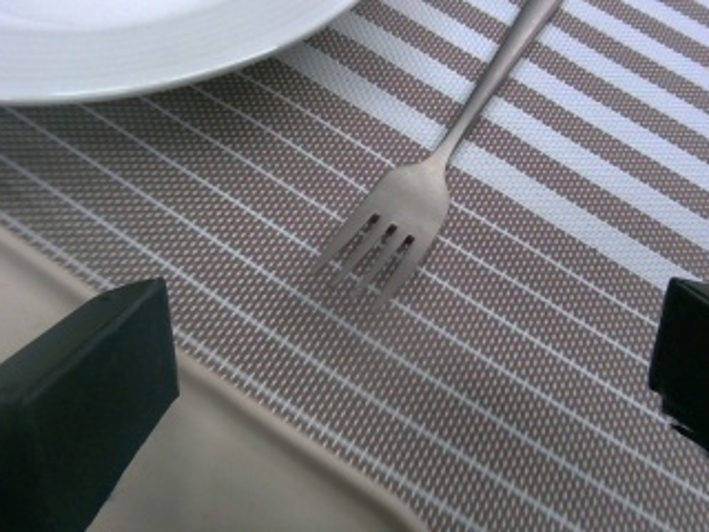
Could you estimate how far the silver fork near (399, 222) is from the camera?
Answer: Seen from the camera, the silver fork near (399, 222) lies at a depth of 141 millimetres.
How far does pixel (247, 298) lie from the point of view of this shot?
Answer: The depth of pixel (247, 298) is 128 millimetres.
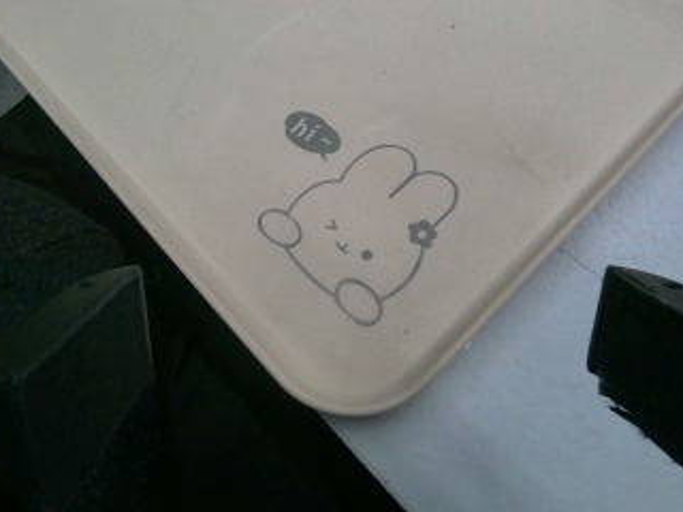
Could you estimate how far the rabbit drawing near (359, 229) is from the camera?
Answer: Seen from the camera, the rabbit drawing near (359, 229) lies at a depth of 192 millimetres.
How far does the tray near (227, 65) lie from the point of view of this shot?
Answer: The depth of the tray near (227, 65) is 242 millimetres.
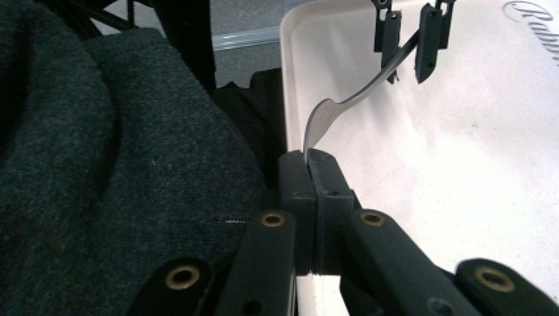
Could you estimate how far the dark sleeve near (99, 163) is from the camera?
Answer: Seen from the camera, the dark sleeve near (99, 163) lies at a depth of 192 millimetres.
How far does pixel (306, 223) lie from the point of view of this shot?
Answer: The depth of pixel (306, 223) is 82 millimetres.
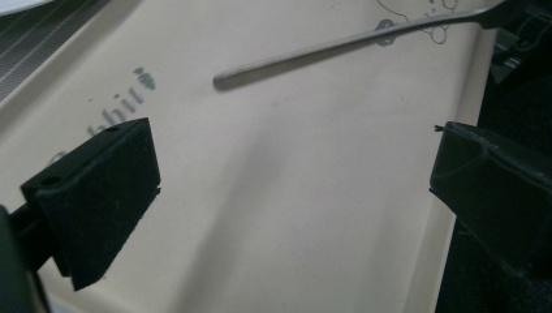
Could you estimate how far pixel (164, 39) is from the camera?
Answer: Seen from the camera, pixel (164, 39) lies at a depth of 202 millimetres.
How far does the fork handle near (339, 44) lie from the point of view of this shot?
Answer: The depth of the fork handle near (339, 44) is 224 millimetres.
